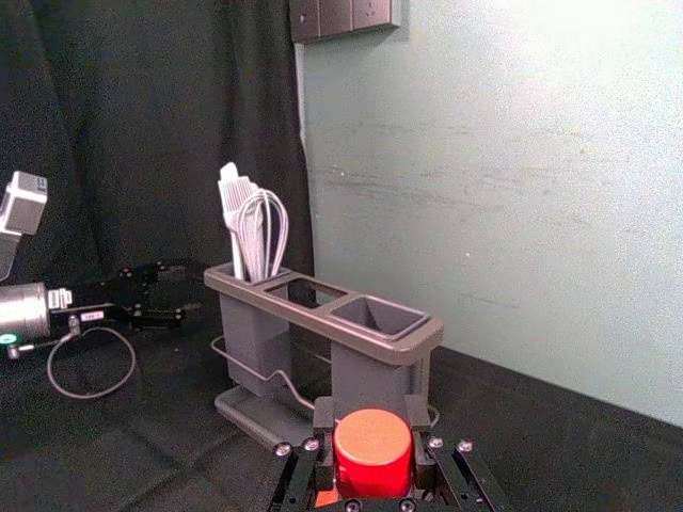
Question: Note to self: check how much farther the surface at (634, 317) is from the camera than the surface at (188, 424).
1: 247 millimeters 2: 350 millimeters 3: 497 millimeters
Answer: 1

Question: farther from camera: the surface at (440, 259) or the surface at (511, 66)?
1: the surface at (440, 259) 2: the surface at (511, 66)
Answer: 1

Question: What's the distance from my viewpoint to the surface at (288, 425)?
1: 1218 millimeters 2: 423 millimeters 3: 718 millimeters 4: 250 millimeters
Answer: 2

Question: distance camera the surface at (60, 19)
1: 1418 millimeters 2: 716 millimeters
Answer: 2

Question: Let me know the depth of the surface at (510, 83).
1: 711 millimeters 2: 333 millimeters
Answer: 1

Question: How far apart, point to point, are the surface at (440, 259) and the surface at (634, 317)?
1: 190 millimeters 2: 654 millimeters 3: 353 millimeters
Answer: 3

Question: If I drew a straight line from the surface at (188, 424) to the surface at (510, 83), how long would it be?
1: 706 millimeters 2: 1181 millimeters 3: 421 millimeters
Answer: 1

